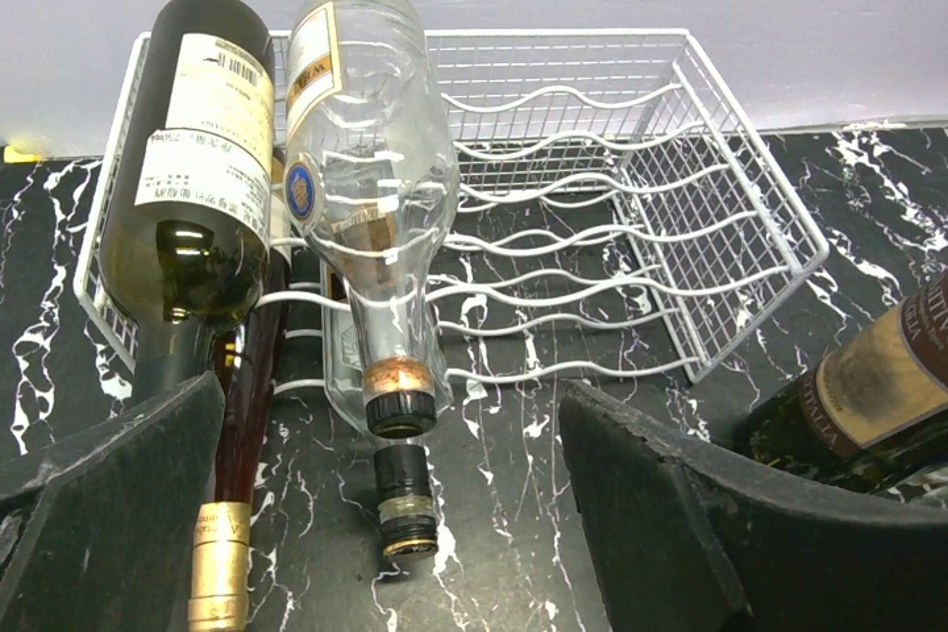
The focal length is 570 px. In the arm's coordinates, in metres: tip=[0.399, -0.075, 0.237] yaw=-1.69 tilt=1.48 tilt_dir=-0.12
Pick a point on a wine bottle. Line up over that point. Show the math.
Wine bottle: at (248, 349)
Spot straight below the gripper: (368, 567)
Error right in the image ≈ -0.077 m
Error up in the image ≈ 0.110 m
Image right, in the arm's axes = (cos(yaw), sin(yaw)) = (cos(-1.69), sin(-1.69)) = (-0.119, -0.993)
Image up, in the arm's axes = (-sin(yaw), cos(yaw)) = (0.993, -0.119)
Move = error right × image right + error up × image up = -0.077 × (-0.119, -0.993) + 0.110 × (0.993, -0.119) = (0.118, 0.063) m
New position = tip + move = (0.399, -0.075) + (0.118, 0.063) = (0.517, -0.012) m
Distance to move = √(0.118² + 0.063²) = 0.134 m
Lined up before moving (within 0.02 m)? 0.134 ≥ 0.02, so no
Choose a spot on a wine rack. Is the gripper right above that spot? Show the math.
Wine rack: at (605, 84)
Spot straight below the gripper: (368, 567)
Error right in the image ≈ 0.164 m
Error up in the image ≈ 0.317 m
Image right, in the arm's axes = (cos(yaw), sin(yaw)) = (cos(-1.69), sin(-1.69)) = (-0.119, -0.993)
Image up, in the arm's axes = (-sin(yaw), cos(yaw)) = (0.993, -0.119)
Move = error right × image right + error up × image up = 0.164 × (-0.119, -0.993) + 0.317 × (0.993, -0.119) = (0.295, -0.201) m
New position = tip + move = (0.399, -0.075) + (0.295, -0.201) = (0.694, -0.276) m
Distance to move = √(0.295² + (-0.201)²) = 0.357 m
Lined up (within 0.02 m)? 0.357 ≥ 0.02, so no
